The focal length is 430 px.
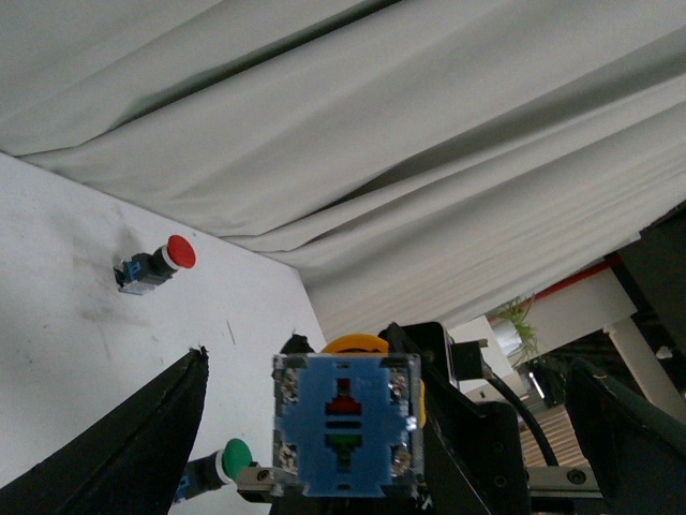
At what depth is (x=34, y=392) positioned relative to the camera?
0.307 m

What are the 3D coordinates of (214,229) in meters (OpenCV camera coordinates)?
(-0.197, -0.053, 0.655)

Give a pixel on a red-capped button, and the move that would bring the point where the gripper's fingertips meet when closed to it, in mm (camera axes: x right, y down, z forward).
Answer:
(160, 259), offset (-193, -26, 328)

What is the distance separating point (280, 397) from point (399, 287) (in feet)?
3.222

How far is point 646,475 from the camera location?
7.5 centimetres

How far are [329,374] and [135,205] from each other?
50.8 centimetres

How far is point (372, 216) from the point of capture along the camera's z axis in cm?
79.0

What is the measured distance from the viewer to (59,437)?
1.015 ft

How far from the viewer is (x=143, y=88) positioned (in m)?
0.338

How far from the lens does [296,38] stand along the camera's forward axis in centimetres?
34.3

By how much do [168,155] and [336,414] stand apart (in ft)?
1.346

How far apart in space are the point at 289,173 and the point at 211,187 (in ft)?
0.330

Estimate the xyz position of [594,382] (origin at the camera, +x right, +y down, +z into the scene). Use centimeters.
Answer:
(5.2, 2.5, 8.8)

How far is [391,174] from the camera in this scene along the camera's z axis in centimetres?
68.0

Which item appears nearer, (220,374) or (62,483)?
(62,483)

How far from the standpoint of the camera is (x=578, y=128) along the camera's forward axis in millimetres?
677

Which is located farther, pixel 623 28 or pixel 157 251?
pixel 623 28

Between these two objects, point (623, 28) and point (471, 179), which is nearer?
point (623, 28)
